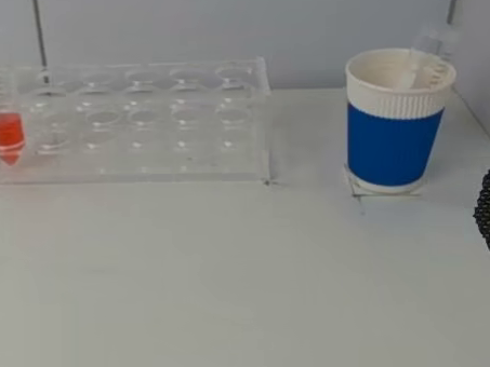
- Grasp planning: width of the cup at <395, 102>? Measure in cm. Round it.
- About 6 cm, judging by the image.
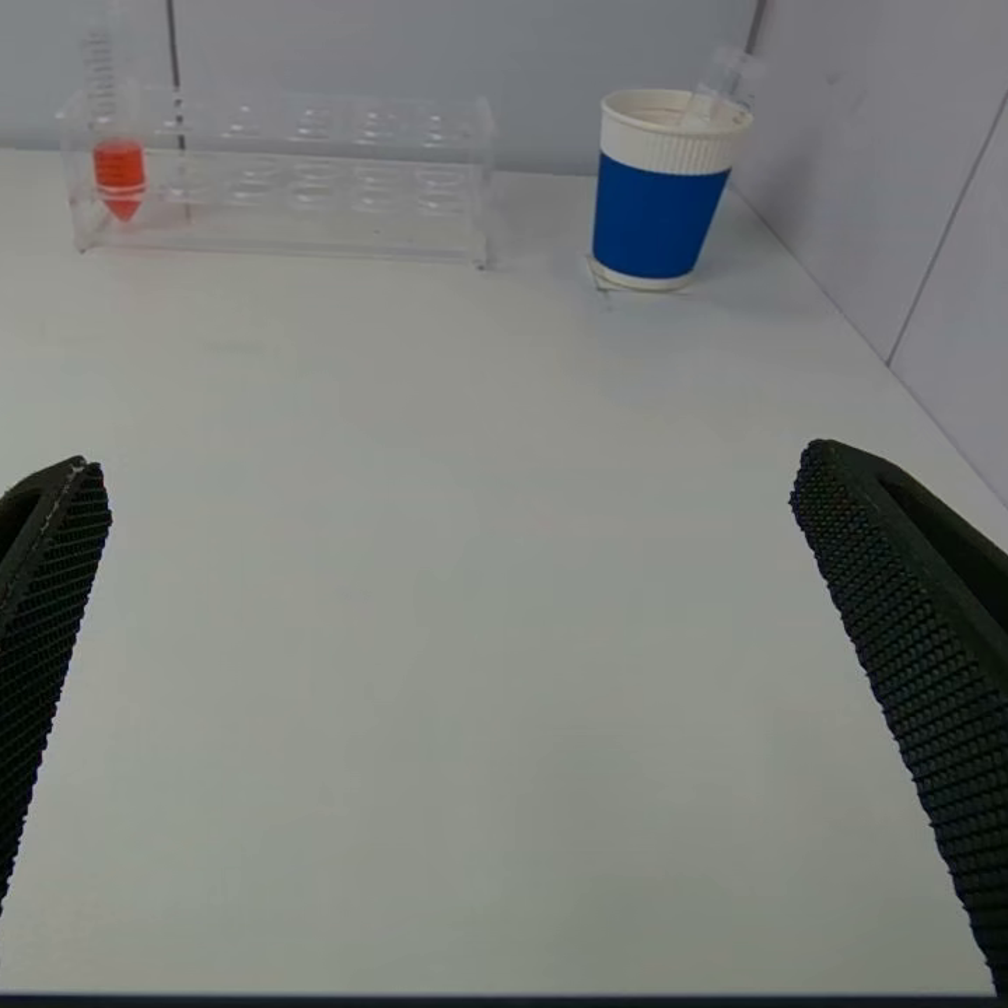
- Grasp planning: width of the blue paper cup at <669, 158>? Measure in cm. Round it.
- About 6 cm, judging by the image.
